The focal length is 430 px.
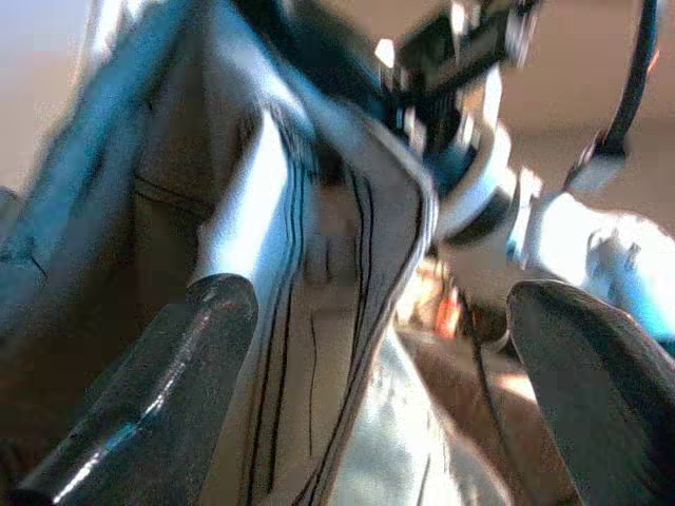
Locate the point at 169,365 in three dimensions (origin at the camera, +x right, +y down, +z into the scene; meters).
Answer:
(-0.026, 0.017, 0.065)

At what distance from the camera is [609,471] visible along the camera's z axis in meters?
0.068

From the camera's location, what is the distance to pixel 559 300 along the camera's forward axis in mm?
86

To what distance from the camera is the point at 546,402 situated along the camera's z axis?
0.087 metres

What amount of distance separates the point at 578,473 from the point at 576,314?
0.029 m

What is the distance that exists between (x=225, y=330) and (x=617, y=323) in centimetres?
7.0

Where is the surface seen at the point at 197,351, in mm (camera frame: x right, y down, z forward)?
(-24, 16, 71)

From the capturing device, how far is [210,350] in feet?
0.247

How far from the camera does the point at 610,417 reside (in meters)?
0.065

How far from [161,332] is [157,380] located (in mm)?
11

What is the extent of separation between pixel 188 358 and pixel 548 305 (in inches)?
2.75

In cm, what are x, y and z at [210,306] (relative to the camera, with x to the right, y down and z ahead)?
(-2.4, 1.0, 7.9)

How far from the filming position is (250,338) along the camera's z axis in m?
0.100

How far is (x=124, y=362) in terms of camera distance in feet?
0.218

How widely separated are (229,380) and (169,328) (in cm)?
2.0

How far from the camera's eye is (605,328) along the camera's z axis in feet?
0.236

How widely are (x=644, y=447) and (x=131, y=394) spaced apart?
7.1 cm

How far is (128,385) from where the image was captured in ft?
0.200
